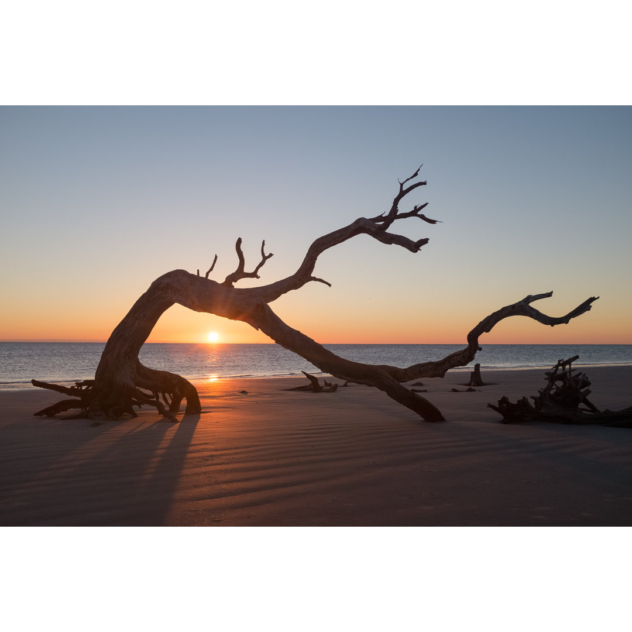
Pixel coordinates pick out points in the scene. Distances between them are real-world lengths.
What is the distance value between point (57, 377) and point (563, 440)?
23187mm

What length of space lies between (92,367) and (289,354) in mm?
43263

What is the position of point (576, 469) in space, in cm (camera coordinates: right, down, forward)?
(224, 132, 397)

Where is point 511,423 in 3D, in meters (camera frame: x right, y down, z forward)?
(2.65, 1.46, 6.23)

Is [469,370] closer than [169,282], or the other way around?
[169,282]

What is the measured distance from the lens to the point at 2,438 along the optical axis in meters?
5.11

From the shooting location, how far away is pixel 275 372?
28.3 m

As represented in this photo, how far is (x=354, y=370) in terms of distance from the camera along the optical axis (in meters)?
5.97

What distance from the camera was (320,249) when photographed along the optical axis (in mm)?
6641

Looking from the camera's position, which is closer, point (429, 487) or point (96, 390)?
point (429, 487)

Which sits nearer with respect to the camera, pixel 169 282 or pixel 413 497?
pixel 413 497

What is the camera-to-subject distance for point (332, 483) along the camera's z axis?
3.54 meters

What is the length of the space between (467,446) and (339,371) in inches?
74.7

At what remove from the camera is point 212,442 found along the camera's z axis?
5023 millimetres

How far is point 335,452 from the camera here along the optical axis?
4.59m

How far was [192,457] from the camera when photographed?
4316 millimetres

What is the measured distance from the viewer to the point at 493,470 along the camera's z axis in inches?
154

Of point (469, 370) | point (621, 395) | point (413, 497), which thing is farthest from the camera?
point (469, 370)

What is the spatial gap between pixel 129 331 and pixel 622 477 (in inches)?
244

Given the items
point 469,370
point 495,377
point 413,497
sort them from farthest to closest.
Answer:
point 469,370
point 495,377
point 413,497

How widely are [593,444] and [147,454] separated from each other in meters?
4.60

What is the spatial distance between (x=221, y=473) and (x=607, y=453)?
3702 millimetres

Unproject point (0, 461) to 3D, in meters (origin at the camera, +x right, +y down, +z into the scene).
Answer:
(-2.80, 1.29, 4.09)
